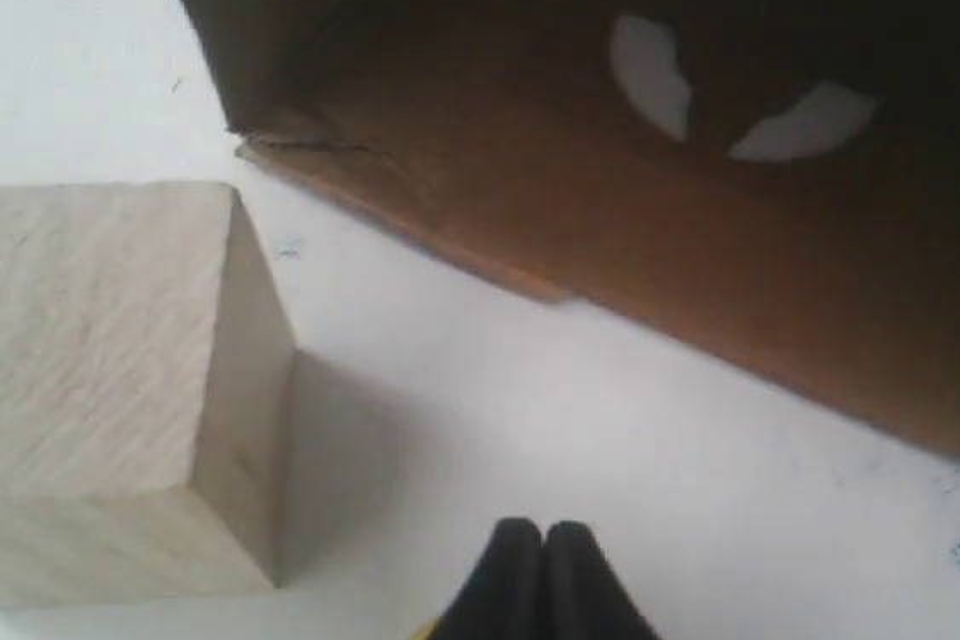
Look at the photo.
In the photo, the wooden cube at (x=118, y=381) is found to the left of the gripper.
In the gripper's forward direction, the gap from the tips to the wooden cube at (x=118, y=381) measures 2.6 cm.
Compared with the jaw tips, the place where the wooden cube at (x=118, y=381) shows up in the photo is higher.
